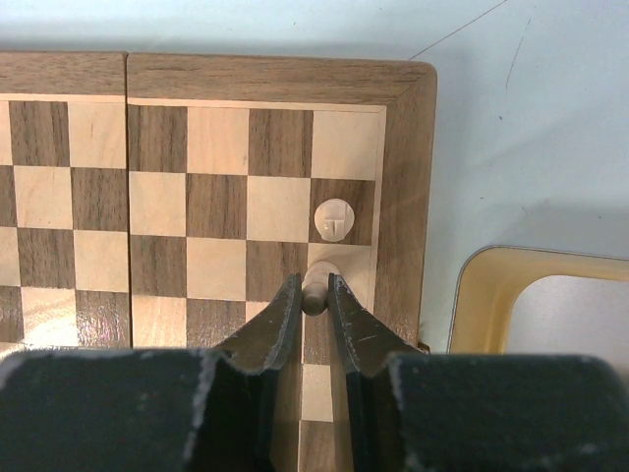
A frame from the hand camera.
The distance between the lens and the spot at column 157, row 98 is 7 in.
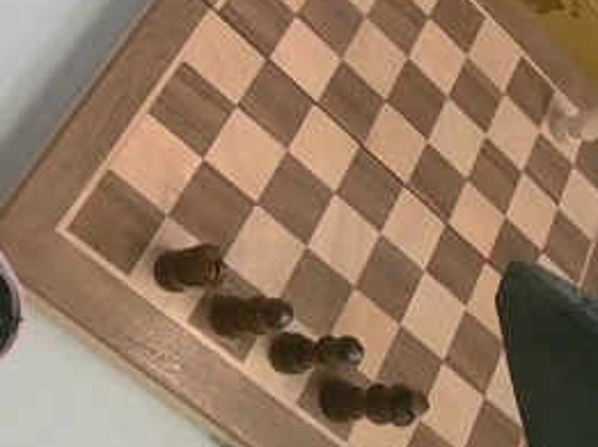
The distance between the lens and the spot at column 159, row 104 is 14 in.
